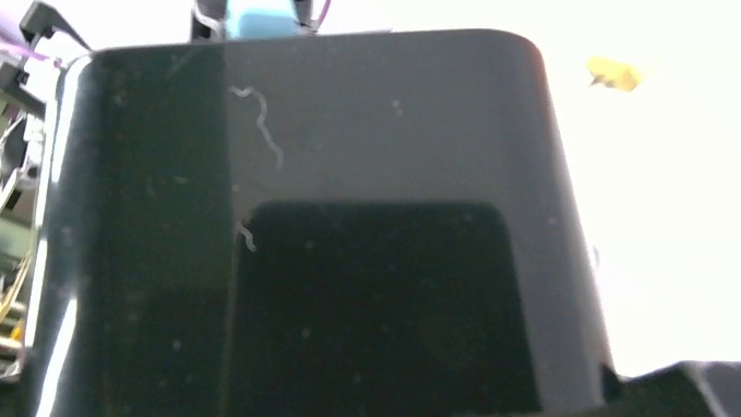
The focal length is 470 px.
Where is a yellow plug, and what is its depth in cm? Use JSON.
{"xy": [614, 74], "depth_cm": 38.1}
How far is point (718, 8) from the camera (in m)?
0.362
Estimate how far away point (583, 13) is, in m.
0.463
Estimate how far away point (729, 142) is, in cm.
31.7
